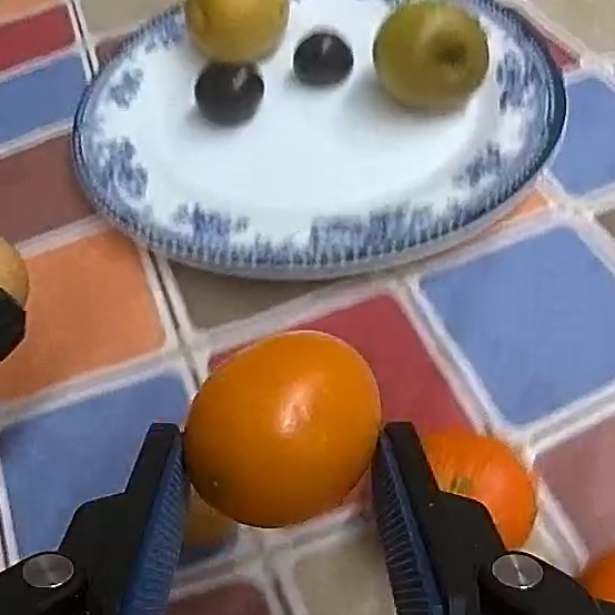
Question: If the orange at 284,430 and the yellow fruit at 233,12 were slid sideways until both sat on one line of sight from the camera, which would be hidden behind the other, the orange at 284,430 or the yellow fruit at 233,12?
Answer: the yellow fruit

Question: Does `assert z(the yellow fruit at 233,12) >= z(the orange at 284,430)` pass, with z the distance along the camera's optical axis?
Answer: yes

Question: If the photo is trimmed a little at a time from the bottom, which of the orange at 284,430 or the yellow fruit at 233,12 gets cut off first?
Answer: the orange

